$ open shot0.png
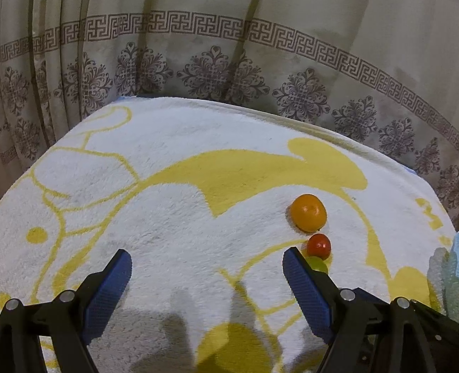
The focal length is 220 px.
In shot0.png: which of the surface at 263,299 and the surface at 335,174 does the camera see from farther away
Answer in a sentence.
That would be the surface at 335,174.

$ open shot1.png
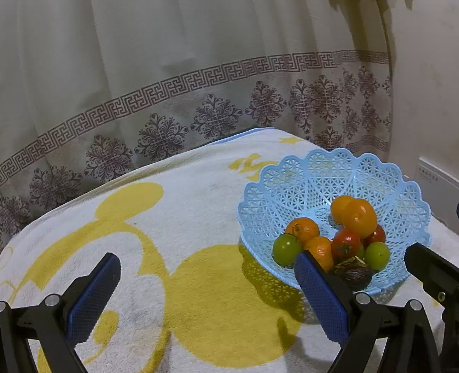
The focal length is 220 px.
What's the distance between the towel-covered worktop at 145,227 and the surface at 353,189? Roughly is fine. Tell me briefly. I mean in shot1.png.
approx 311mm

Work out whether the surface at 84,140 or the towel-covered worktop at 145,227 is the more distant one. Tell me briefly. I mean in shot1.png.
Probably the surface at 84,140.

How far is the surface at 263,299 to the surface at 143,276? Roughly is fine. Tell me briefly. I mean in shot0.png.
Around 97mm.

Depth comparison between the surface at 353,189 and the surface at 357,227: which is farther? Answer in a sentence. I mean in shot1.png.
The surface at 353,189 lies farther out.

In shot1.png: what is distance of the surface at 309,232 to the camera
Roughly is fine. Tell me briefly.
Looks like 207mm.

